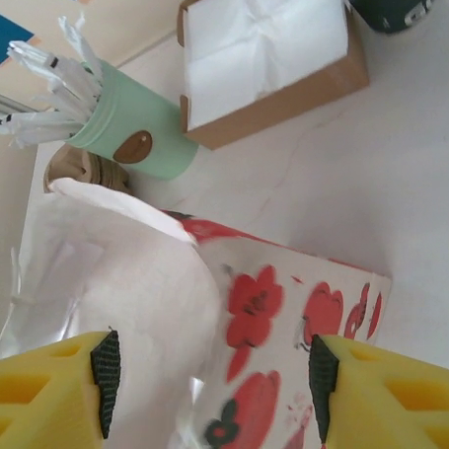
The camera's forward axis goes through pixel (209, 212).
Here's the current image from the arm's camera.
[request] In the camera frame (x forward, y right, z up), what are the coordinates of the brown cardboard carrier if the origin is placed at the point where the gripper's fingertips meet? Use mm.
[reply] (276, 130, 164)
[request] how far away is the mint green cup from the gripper's fingertips in x, y and z? use mm and camera axes x forward, y right, z up, measuring from the fingertips.
[reply] (356, -89, 130)
